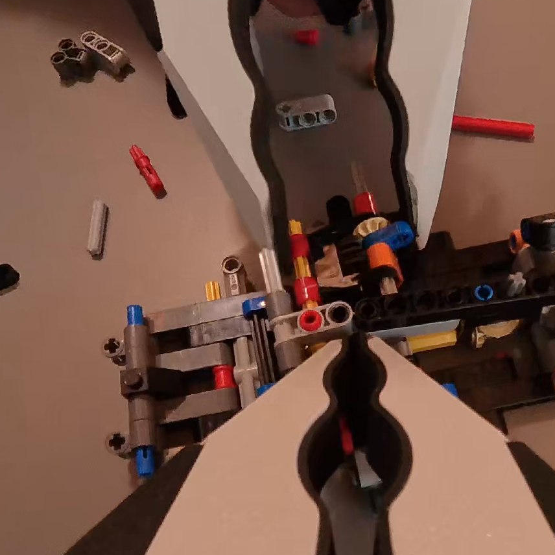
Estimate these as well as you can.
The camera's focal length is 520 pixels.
Prompt: Along the viewing direction, how far away is pixel (206, 471)?
Response: About 86 mm.

Prompt: Along the viewing direction, how far away is pixel (371, 354)?
Response: About 119 mm.

Prompt: Along the viewing direction, how far away is pixel (72, 167)?
Response: About 244 mm.

Prompt: Along the viewing direction, how far away is pixel (304, 188)?
Response: About 216 mm.

Prompt: Along the viewing direction, how far away is pixel (147, 215)?
Response: About 223 mm.

